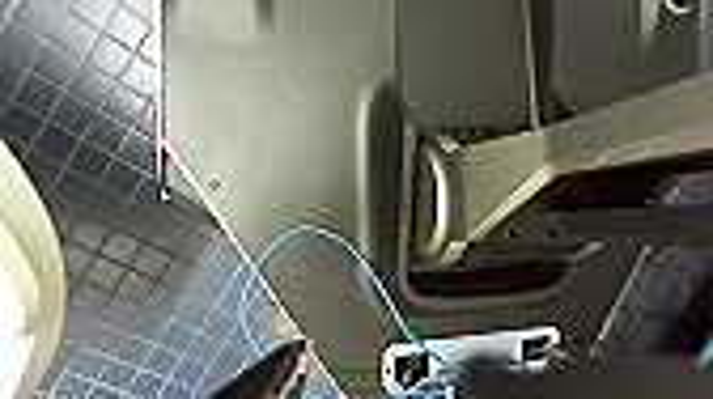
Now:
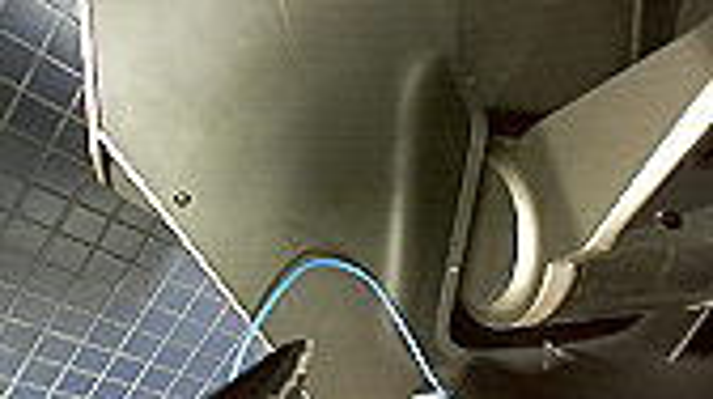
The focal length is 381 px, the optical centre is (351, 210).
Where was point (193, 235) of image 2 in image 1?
[223, 211]
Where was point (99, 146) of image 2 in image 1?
[162, 149]
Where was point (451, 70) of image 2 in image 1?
[391, 93]
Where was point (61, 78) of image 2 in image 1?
[112, 127]
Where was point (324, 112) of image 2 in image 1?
[308, 124]
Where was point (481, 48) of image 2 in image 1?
[418, 82]
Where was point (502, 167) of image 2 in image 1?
[426, 150]
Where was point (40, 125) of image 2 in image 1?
[92, 164]
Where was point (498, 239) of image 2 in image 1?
[428, 198]
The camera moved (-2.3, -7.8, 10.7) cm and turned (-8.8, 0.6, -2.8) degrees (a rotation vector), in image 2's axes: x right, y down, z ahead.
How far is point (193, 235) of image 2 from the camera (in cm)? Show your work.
Match in image 1: (223, 211)
Lens distortion: small
With the camera's turn undone = (223, 211) rotated by (8.8, -0.6, 2.8) degrees = (218, 145)
Parallax in y = 145 − 235 = -90 px
Pixels from centre = 145 − 210 = -65 px
Depth = (focal length × move down − pixels from centre × move ahead) ÷ parallax = (381 × (-7.8) − (-65) × 10.7) ÷ (-90) = (-2971.8 − (-695.5)) ÷ (-90) = -2276.3 ÷ (-90) = 25.3 cm
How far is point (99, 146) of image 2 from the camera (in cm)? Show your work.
Match in image 1: (162, 149)
Lens distortion: small
With the camera's turn undone = (162, 149) rotated by (8.8, -0.6, 2.8) degrees = (154, 77)
Parallax in y = 77 − 146 = -69 px
Pixels from centre = 77 − 210 = -133 px
Depth = (focal length × move down − pixels from centre × move ahead) ÷ parallax = (381 × (-7.8) − (-133) × 10.7) ÷ (-69) = (-2971.8 − (-1423.1)) ÷ (-69) = -1548.7 ÷ (-69) = 22.4 cm
